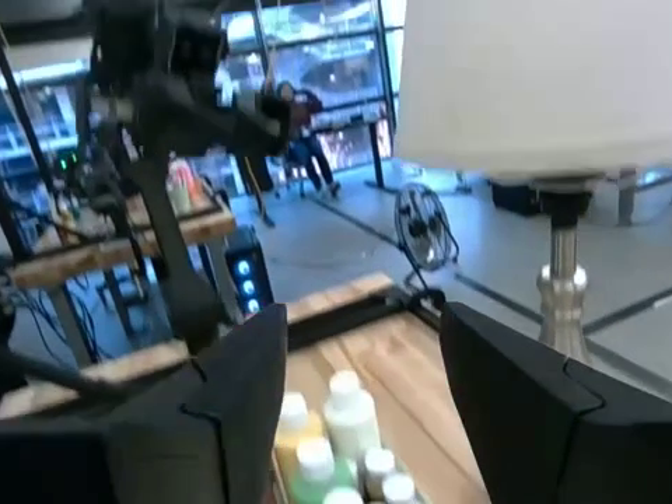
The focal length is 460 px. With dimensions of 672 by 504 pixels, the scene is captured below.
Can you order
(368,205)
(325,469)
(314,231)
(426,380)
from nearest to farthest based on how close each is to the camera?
1. (325,469)
2. (426,380)
3. (314,231)
4. (368,205)

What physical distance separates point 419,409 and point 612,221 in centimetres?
321.8

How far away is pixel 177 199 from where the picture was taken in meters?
1.96

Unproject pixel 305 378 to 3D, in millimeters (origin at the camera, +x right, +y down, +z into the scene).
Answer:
(-47, 198, 715)

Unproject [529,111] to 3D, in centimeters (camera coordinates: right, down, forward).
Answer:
(10.0, -7.3, 23.4)

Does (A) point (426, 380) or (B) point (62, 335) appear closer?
(A) point (426, 380)

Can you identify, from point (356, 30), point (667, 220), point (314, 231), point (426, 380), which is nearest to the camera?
point (426, 380)

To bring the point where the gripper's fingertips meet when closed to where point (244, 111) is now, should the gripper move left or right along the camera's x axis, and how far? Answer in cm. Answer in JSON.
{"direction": "left", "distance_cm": 8.9}

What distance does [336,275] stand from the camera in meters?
3.10

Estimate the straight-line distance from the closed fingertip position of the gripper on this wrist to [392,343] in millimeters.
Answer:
672

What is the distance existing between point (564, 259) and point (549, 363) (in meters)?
0.33

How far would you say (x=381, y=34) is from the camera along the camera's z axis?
195.50 inches

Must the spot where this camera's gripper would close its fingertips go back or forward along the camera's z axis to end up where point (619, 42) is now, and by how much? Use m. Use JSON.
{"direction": "forward", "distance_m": 0.103}

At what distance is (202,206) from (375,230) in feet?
6.67

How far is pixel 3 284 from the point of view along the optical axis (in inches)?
62.96

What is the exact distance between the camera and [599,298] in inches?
92.66

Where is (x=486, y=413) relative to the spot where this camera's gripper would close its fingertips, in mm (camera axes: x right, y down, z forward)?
(18, 12, -26)

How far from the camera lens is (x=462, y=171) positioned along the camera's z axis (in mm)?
268

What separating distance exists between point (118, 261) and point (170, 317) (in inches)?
41.42

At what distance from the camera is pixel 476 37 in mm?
242

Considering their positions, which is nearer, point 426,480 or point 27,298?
point 426,480

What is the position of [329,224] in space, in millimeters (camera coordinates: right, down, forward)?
(-57, -247, 4104)

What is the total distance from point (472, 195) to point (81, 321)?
3533 millimetres

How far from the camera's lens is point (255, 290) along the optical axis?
2555mm

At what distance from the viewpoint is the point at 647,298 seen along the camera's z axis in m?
2.28

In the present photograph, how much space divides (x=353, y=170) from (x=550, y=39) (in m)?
5.00

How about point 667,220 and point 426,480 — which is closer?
point 426,480
